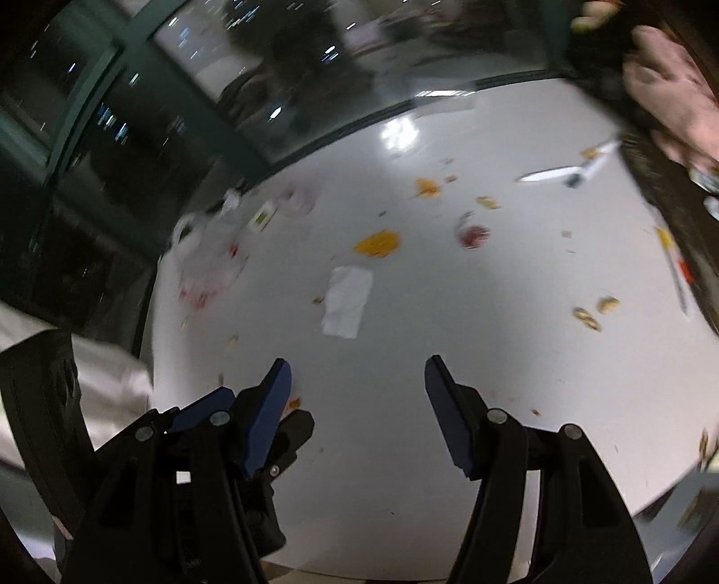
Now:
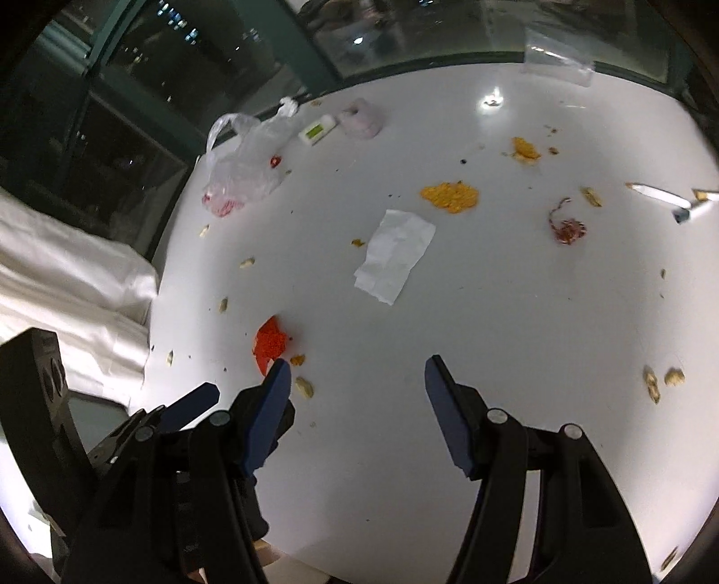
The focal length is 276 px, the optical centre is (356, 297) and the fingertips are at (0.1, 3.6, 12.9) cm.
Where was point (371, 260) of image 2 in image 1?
[331, 309]
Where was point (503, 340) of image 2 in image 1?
[447, 336]
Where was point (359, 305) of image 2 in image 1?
[330, 347]
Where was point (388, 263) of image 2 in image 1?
[344, 307]
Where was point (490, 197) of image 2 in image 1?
[408, 235]
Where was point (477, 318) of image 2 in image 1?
[423, 327]
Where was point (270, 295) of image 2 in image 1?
[257, 361]
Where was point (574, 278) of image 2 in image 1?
[489, 270]
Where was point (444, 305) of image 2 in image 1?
[395, 325]
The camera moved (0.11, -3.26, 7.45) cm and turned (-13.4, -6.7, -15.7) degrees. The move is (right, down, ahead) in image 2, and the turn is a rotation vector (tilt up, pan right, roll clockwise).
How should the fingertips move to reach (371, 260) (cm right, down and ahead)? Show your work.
Match in image 1: (331, 309)
Lens distortion: small
With the camera's turn undone = (331, 309) rotated by (13.4, 6.7, 15.7) degrees = (370, 242)
Parallax in y = 242 − 260 = -18 px
Pixels from centre = 242 − 297 = -55 px
Depth = (focal length × move down − pixels from centre × move ahead) ÷ parallax = (276 × (-3.26) − (-55) × 7.45) ÷ (-18) = (-899.76 − (-409.75)) ÷ (-18) = -490.01 ÷ (-18) = 27.2 cm
Right of the camera = (x − centre x) × depth ÷ focal length = (371 − 356) × 27.2 ÷ 276 = 1.5 cm
Down from the camera = (y − centre y) × depth ÷ focal length = (260 − 297) × 27.2 ÷ 276 = -3.6 cm
Offset = (right, down, depth) − fingertips = (1.5, -3.6, 27.2) − (0.1, 3.6, 12.9) = (1.4, -7.2, 14.3) cm
Would the fingertips close on that exact spot? no
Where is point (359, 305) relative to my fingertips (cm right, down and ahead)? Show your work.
Match in image 1: (330, 347)
Lens distortion: small
With the camera's turn undone = (330, 347) rotated by (13.4, 6.7, 15.7) degrees = (359, 278)
Parallax in y = 278 − 305 = -27 px
Pixels from centre = 278 − 297 = -19 px
Depth = (focal length × move down − pixels from centre × move ahead) ÷ parallax = (276 × (-3.26) − (-19) × 7.45) ÷ (-27) = (-899.76 − (-141.55)) ÷ (-27) = -758.21 ÷ (-27) = 28.1 cm
Right of the camera = (x − centre x) × depth ÷ focal length = (359 − 356) × 28.1 ÷ 276 = 0.3 cm
Down from the camera = (y − centre y) × depth ÷ focal length = (305 − 297) × 28.1 ÷ 276 = 0.8 cm
Offset = (right, down, depth) − fingertips = (0.3, 0.8, 28.1) − (0.1, 3.6, 12.9) = (0.2, -2.8, 15.2) cm
Would the fingertips close on that exact spot? no
